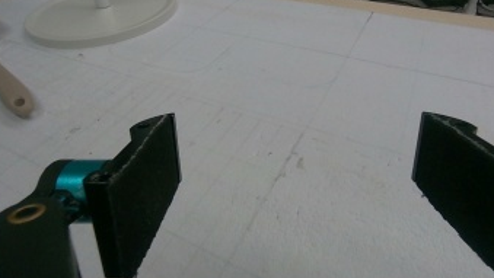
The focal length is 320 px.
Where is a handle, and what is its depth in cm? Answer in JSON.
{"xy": [13, 93], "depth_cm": 29.6}
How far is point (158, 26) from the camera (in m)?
0.429
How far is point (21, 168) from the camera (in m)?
0.246
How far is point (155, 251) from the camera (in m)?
0.191
